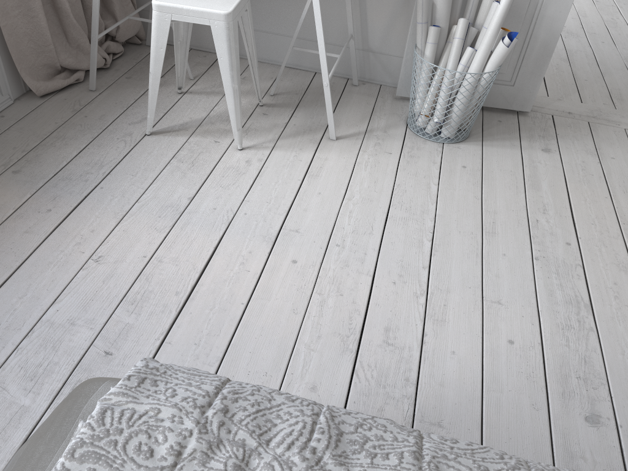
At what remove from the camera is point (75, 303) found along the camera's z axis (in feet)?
5.09

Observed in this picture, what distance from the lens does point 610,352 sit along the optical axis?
1.60m

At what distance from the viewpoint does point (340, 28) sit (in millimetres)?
2693

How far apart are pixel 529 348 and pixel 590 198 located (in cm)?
92

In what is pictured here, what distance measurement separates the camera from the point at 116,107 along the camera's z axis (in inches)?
94.4

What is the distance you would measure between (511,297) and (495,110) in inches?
51.3

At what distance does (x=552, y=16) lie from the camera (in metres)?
2.38

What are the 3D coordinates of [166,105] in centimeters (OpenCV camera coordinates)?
(-67, -58, 245)

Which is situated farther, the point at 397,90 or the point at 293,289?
the point at 397,90

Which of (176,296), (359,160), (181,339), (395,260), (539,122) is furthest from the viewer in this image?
(539,122)

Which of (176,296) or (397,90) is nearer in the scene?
(176,296)

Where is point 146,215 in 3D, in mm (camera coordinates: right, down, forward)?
(-575, -62, 1870)

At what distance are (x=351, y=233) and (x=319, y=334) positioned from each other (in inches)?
18.4

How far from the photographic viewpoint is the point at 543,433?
1.38m

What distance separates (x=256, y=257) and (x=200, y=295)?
23cm

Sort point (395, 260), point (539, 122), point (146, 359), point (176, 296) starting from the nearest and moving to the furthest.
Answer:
point (146, 359), point (176, 296), point (395, 260), point (539, 122)

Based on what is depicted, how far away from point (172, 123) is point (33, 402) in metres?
1.35

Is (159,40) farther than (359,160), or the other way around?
(359,160)

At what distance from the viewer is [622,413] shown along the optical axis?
1.45 m

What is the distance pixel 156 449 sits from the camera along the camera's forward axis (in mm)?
651

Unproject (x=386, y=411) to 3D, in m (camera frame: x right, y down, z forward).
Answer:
(0.19, 0.45, 1.39)

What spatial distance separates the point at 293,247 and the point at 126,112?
110 cm

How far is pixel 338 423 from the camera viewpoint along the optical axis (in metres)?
0.73
